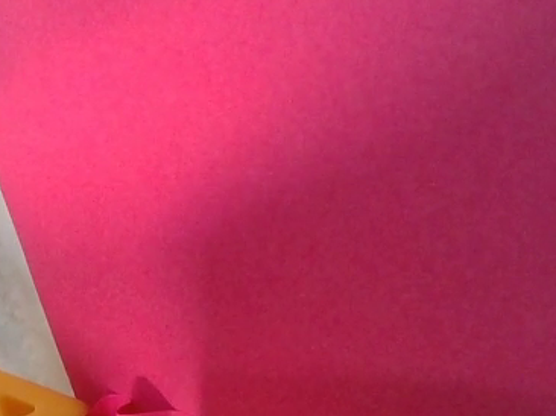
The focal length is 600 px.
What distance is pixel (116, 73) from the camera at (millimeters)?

76 millimeters

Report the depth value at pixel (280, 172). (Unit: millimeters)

64 millimeters

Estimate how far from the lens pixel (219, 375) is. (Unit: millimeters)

80 millimeters

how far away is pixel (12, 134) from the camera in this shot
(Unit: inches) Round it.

4 inches

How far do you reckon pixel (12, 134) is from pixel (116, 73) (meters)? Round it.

0.03 meters

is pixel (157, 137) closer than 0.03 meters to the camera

no

